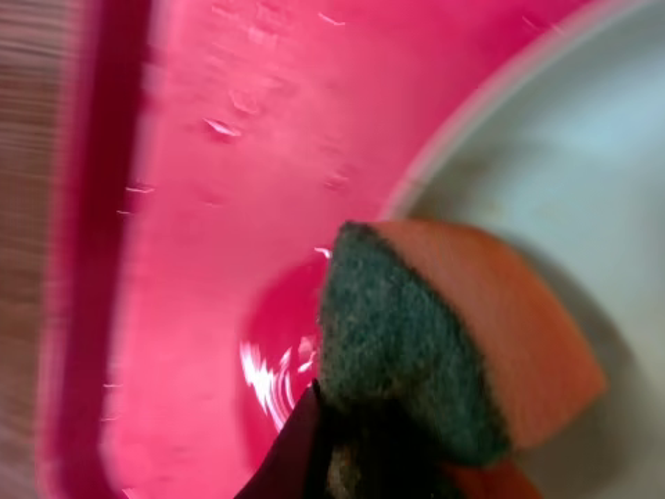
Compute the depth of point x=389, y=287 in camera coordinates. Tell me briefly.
82mm or so.

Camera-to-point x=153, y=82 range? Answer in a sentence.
I'd say 133mm.

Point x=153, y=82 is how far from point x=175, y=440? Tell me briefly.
roughly 114mm

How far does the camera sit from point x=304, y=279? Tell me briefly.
Approximately 125mm.

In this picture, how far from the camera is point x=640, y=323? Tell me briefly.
Maybe 98mm.

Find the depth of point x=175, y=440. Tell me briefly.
Roughly 151mm.

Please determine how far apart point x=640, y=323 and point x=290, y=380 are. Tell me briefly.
Estimated: 91mm.

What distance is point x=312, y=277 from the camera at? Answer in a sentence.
It's 124mm away.

